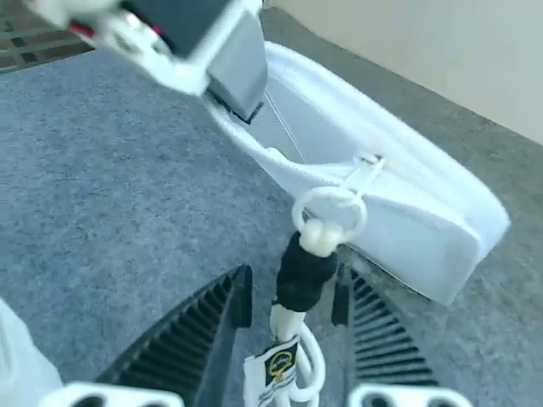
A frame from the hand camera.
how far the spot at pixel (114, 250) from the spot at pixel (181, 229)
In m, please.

0.054 m

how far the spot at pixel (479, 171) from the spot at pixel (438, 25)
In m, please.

0.213 m

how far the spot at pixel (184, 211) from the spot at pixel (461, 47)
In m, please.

0.392 m

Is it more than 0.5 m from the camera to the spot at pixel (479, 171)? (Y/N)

N

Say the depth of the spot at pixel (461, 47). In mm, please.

475 mm

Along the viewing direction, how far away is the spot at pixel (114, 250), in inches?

12.3 in

